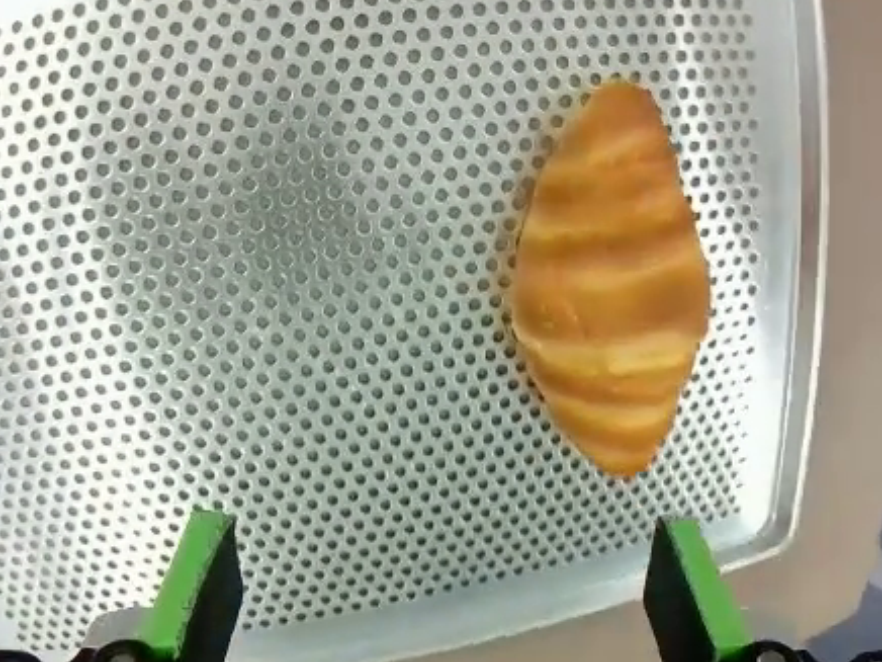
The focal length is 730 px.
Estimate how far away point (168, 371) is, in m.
0.252
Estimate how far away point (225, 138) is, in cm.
23.1
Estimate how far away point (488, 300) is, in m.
0.270
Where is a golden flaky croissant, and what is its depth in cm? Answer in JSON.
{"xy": [609, 274], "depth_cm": 22.9}
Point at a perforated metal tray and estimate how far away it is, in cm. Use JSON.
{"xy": [160, 193], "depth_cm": 23.2}
